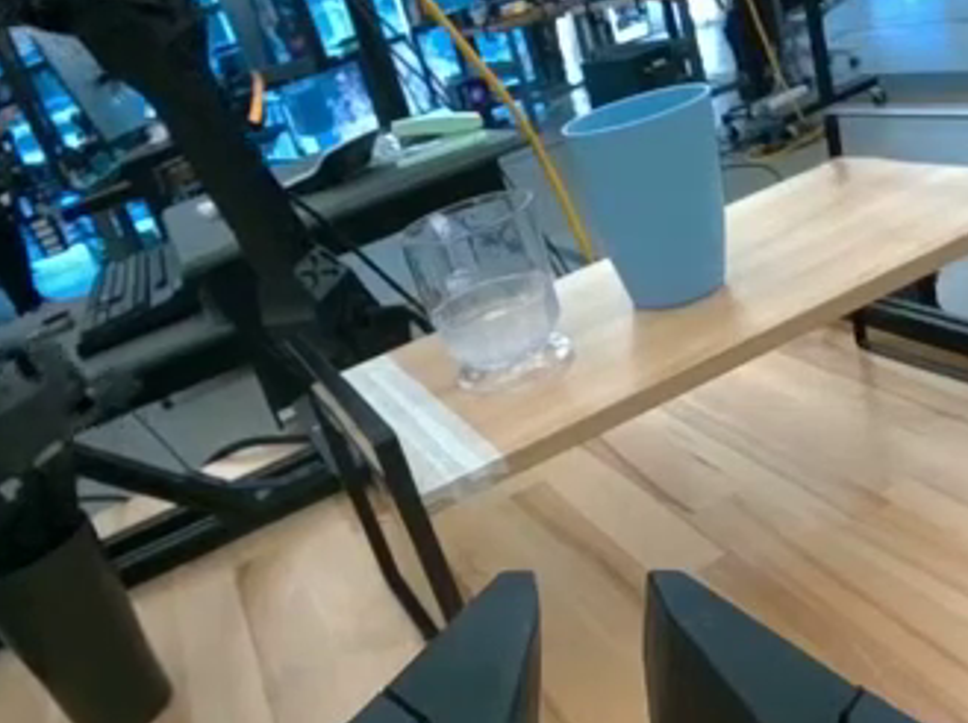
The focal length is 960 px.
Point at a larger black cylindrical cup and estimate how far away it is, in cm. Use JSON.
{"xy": [45, 595], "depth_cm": 53.6}
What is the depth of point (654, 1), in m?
4.152
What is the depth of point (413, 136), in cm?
121.3
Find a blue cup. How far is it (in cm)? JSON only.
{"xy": [642, 145], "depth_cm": 47.5}
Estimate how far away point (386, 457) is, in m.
0.406
